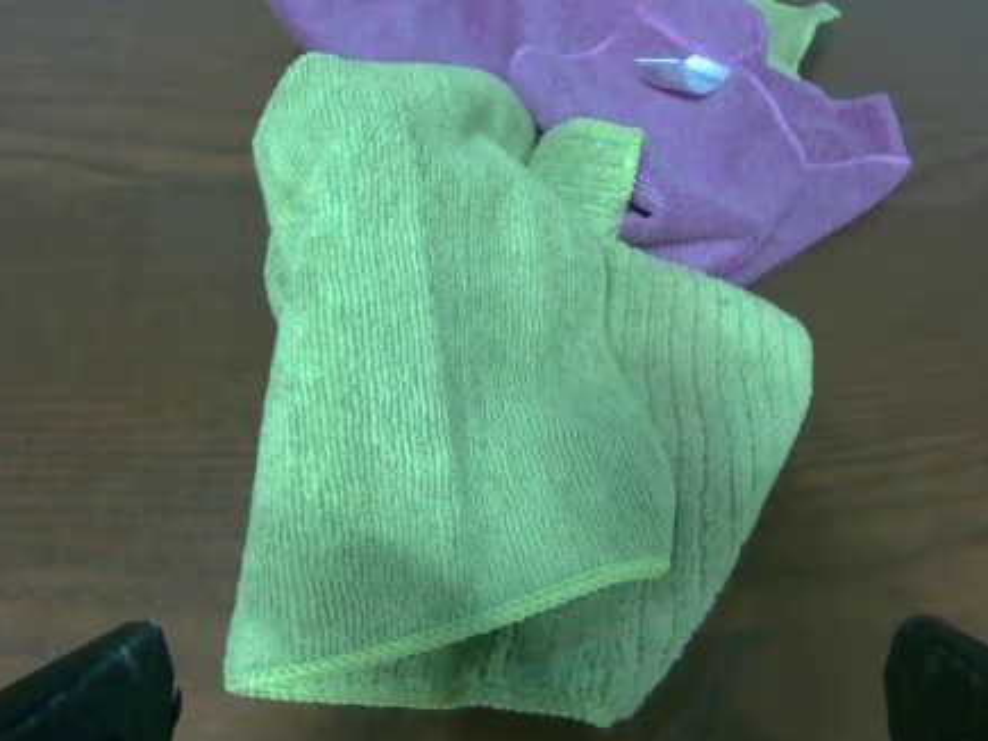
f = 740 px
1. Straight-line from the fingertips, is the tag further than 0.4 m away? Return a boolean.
False
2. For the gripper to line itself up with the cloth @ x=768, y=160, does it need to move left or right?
Right
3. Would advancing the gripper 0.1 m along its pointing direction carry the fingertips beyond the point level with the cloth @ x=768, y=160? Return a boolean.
False
